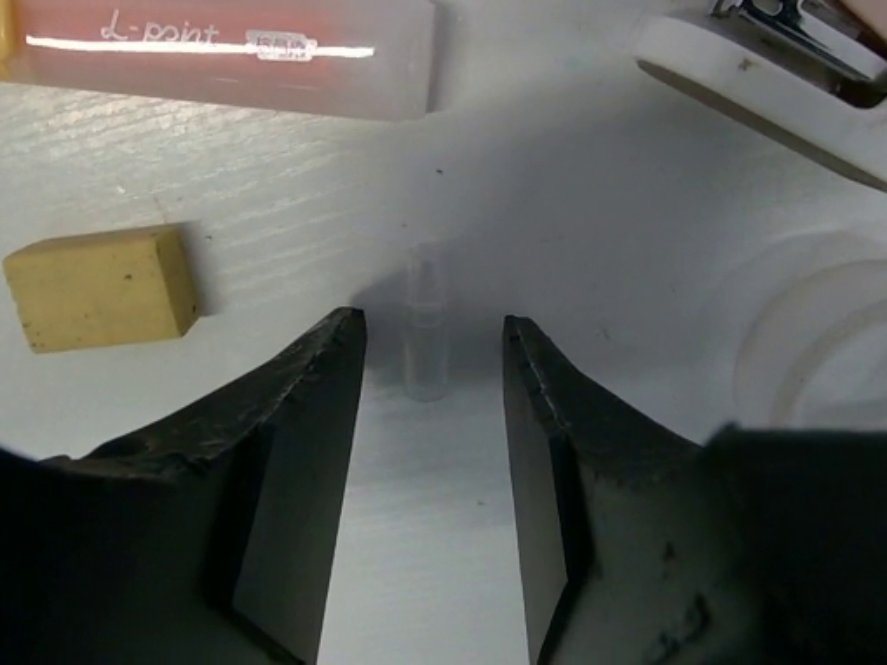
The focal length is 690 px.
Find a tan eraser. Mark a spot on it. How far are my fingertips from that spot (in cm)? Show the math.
Where the fingertips would meet: at (428, 330), depth ≈ 14.9 cm
Tan eraser: at (98, 289), depth ≈ 13.7 cm
Ahead = object depth - fingertip depth = 13.7 - 14.9 = -1.2 cm
Right of the fingertips ≈ -6.6 cm
Down from the fingertips ≈ -0.9 cm
Total distance = sqrt(ahead^2 + right^2 + down^2) = sqrt((-1.2)^2 + (-6.6)^2 + (-0.9)^2) = 6.8 cm
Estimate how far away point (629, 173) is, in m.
0.140
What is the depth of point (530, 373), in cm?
10.5
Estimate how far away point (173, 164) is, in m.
0.140
